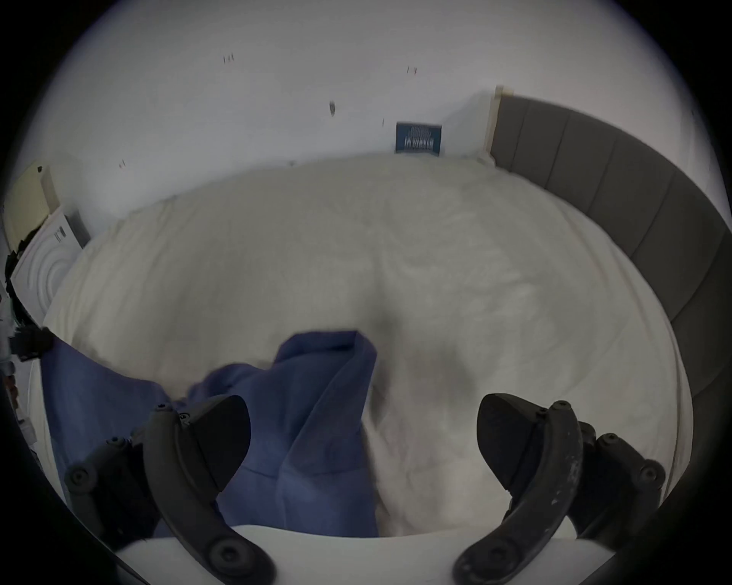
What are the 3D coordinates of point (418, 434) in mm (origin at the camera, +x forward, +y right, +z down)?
(132, 38, 102)

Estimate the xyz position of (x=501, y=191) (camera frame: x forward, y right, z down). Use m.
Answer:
(0.403, 0.315, -0.238)

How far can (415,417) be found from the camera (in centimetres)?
14.0

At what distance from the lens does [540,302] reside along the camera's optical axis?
199 mm

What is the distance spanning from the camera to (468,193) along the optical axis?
38.4cm

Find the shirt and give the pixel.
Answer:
(315, 415)

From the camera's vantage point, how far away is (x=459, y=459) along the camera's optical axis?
0.382 feet

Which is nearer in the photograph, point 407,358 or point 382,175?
point 407,358

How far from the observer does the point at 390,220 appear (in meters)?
0.308

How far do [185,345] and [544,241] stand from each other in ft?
1.707

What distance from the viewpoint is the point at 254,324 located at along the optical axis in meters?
0.195

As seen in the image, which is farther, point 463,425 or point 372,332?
point 372,332

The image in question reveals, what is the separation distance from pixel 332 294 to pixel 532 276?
9.84 inches

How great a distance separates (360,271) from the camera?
0.779ft

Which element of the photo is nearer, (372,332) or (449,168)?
(372,332)

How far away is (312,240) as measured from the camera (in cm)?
28.0

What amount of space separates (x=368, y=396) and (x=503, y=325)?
0.145 meters

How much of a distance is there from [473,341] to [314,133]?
783 millimetres
